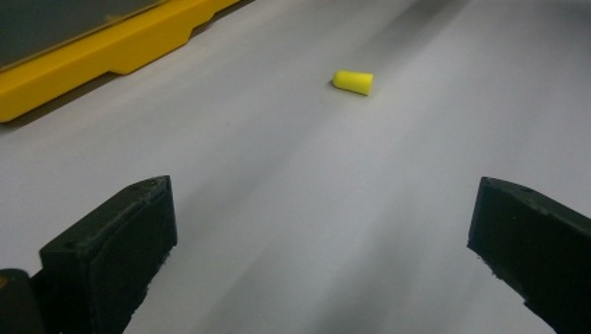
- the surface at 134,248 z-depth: 7.1 centimetres.
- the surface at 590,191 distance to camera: 16.1 centimetres.
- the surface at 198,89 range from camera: 19.4 centimetres.
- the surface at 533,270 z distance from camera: 6.0 centimetres.
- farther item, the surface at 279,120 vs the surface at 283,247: The surface at 279,120.
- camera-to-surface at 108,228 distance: 6.3 centimetres.
